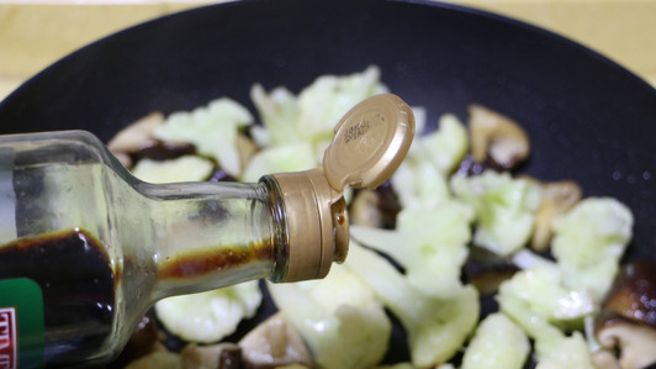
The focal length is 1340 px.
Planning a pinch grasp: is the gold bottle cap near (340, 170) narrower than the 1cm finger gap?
No.
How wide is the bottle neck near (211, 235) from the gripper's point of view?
3.1cm.
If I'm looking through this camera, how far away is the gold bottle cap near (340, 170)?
37.9cm.
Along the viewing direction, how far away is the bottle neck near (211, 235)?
38.9cm.
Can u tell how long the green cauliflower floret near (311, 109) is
5.6cm.
